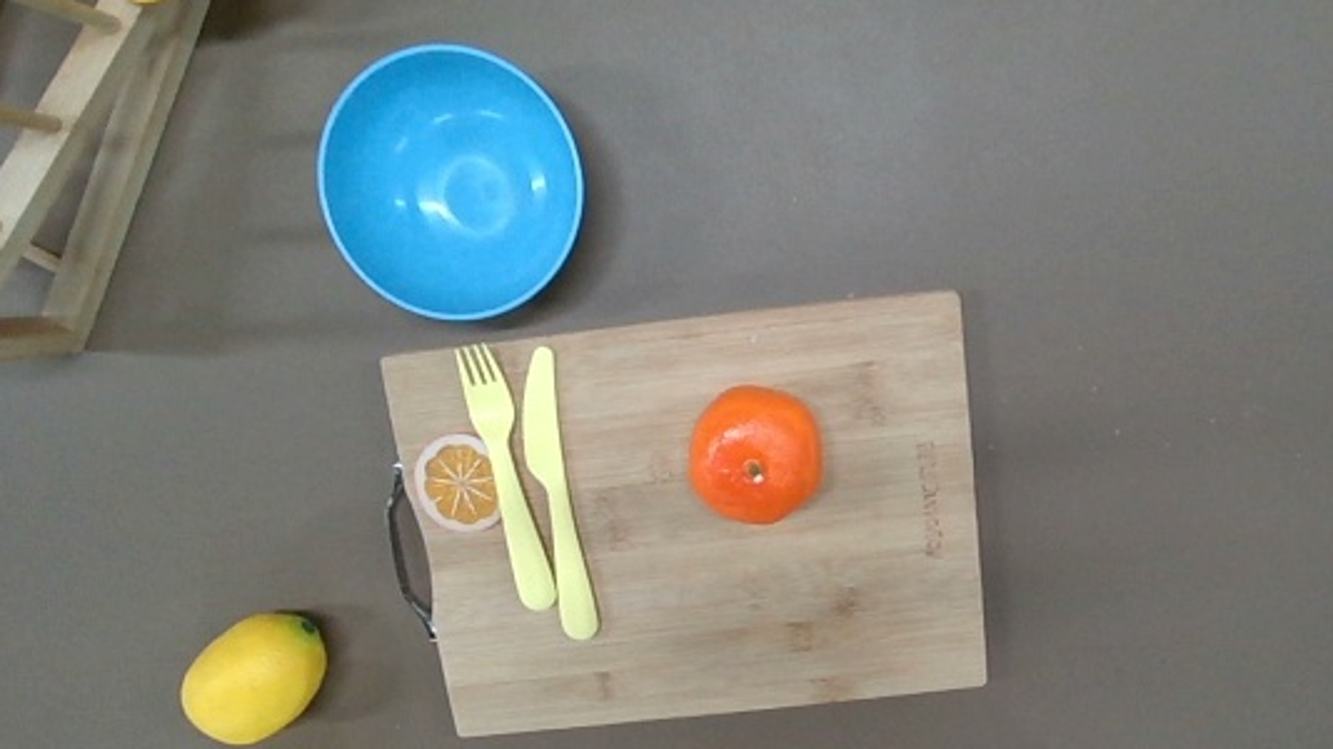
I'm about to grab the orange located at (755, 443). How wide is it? Best guess: 6.9 cm.
